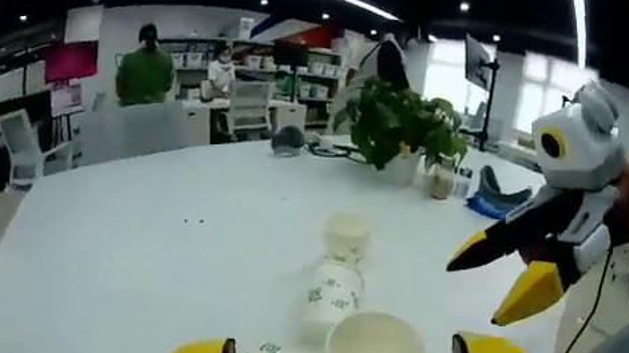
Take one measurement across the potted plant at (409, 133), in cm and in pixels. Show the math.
Real size ≈ 30.7 cm
Edge pixels: (361, 88), (440, 161)
Size in the image = √((440 - 361)² + (161 - 88)²) = 108 px
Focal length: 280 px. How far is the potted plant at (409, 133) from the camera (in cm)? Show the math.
Distance = focal length · real size / size in the image = 280 · 30.7 / 108 = 79.6 cm
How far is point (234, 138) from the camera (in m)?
2.859
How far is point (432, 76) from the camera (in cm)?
535.3
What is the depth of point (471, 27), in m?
3.997
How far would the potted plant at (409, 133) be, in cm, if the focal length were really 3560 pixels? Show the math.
Distance = focal length · real size / size in the image = 3560 · 30.7 / 108 = 1012.0 cm
